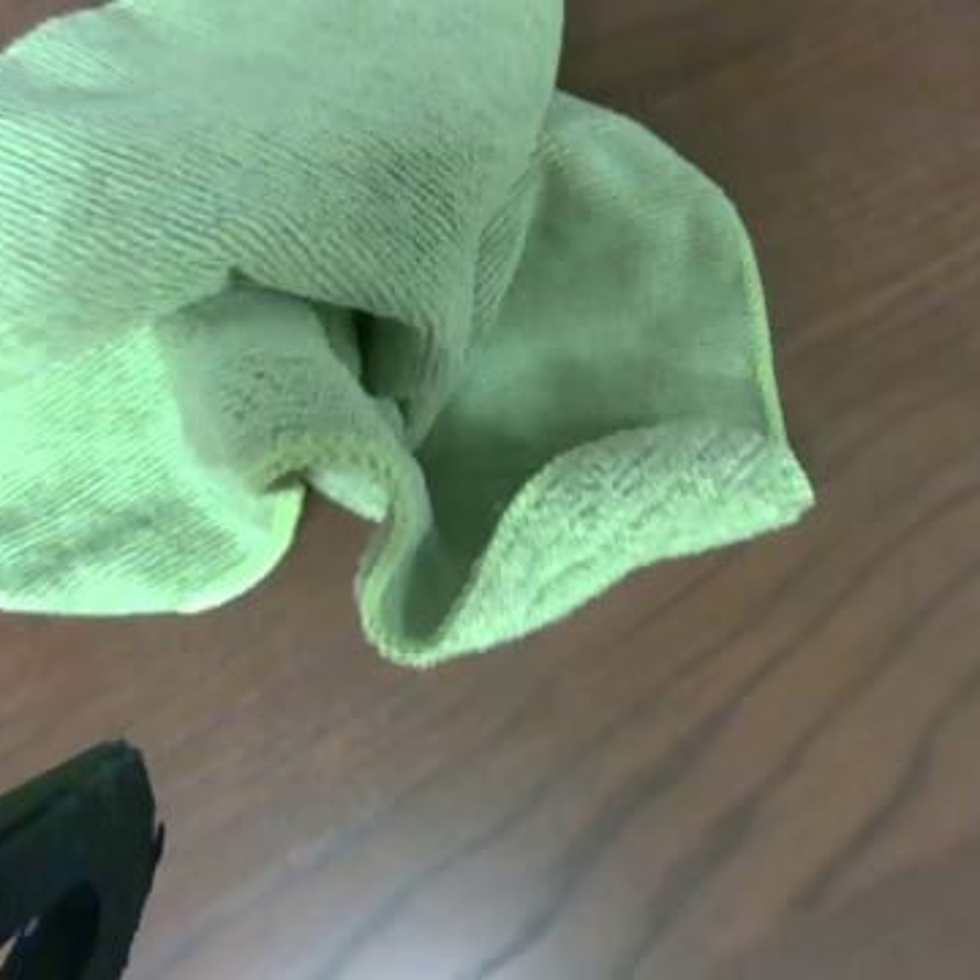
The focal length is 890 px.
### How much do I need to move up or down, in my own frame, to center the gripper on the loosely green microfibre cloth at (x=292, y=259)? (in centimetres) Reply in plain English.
In the wrist view, the vertical jog that puts the tool tip in line with the loosely green microfibre cloth at (x=292, y=259) is 4 centimeters up.

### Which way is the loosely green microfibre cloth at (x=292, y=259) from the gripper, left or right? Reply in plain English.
The loosely green microfibre cloth at (x=292, y=259) lies to the gripper's left.

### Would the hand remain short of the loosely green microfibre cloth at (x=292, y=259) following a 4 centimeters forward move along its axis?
Yes

